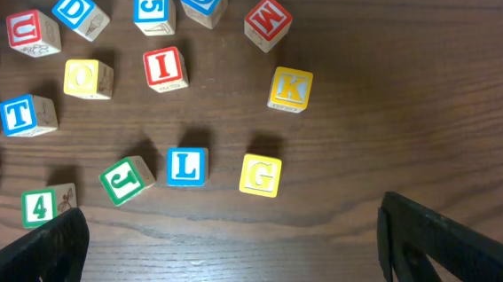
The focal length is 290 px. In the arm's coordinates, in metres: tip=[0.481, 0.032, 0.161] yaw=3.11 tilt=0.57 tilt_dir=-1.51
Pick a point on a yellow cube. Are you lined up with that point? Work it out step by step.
Yellow cube: at (261, 167)
Going straight down, the gripper lands at: (235, 186)
Error right in the picture: about 0.021 m
Error up in the picture: about 0.018 m
Picture right, in the arm's axes = (cos(yaw), sin(yaw)) = (cos(3.11), sin(3.11)) = (-1.000, 0.032)
Picture up, in the arm's axes = (-sin(yaw), cos(yaw)) = (-0.032, -1.000)
Move = error right * picture right + error up * picture up = 0.021 * (-1.000, 0.032) + 0.018 * (-0.032, -1.000) = (-0.022, -0.017) m
New position = tip + move = (0.481, 0.032) + (-0.022, -0.017) = (0.459, 0.015) m
Distance to move = sqrt((-0.022)^2 + (-0.017)^2) = 0.028 m
Lined up (within 0.02 m)? 0.028 >= 0.02, so no
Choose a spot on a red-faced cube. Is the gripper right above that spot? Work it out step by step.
Red-faced cube: at (167, 77)
Going straight down, the gripper lands at: (235, 186)
Error right in the picture: about -0.056 m
Error up in the picture: about 0.091 m
Picture right, in the arm's axes = (cos(yaw), sin(yaw)) = (cos(3.11), sin(3.11)) = (-1.000, 0.032)
Picture up, in the arm's axes = (-sin(yaw), cos(yaw)) = (-0.032, -1.000)
Move = error right * picture right + error up * picture up = -0.056 * (-1.000, 0.032) + 0.091 * (-0.032, -1.000) = (0.053, -0.093) m
New position = tip + move = (0.481, 0.032) + (0.053, -0.093) = (0.534, -0.061) m
Distance to move = sqrt(0.053^2 + (-0.093)^2) = 0.107 m
Lined up (within 0.02 m)? 0.107 >= 0.02, so no
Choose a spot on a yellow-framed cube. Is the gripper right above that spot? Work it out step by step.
Yellow-framed cube: at (88, 81)
Going straight down, the gripper lands at: (235, 186)
Error right in the picture: about -0.125 m
Error up in the picture: about 0.090 m
Picture right, in the arm's axes = (cos(yaw), sin(yaw)) = (cos(3.11), sin(3.11)) = (-1.000, 0.032)
Picture up, in the arm's axes = (-sin(yaw), cos(yaw)) = (-0.032, -1.000)
Move = error right * picture right + error up * picture up = -0.125 * (-1.000, 0.032) + 0.090 * (-0.032, -1.000) = (0.122, -0.094) m
New position = tip + move = (0.481, 0.032) + (0.122, -0.094) = (0.603, -0.062) m
Distance to move = sqrt(0.122^2 + (-0.094)^2) = 0.154 m
Lined up (within 0.02 m)? 0.154 >= 0.02, so no
